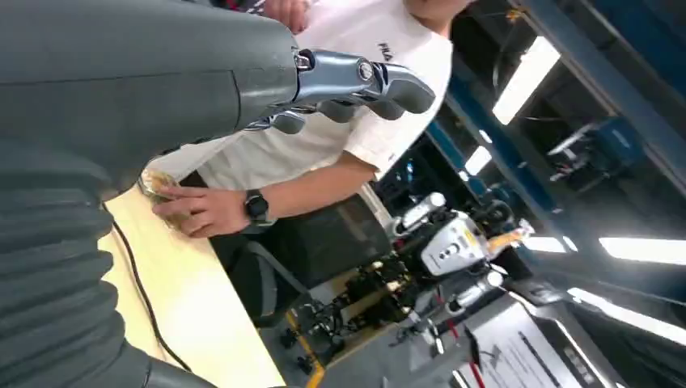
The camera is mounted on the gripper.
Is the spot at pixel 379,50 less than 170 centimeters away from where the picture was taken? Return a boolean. true
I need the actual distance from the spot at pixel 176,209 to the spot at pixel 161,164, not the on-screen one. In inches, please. approx. 4 inches
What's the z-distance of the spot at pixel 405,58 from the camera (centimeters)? approx. 74 centimeters
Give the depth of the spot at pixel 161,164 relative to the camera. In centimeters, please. approx. 66 centimeters
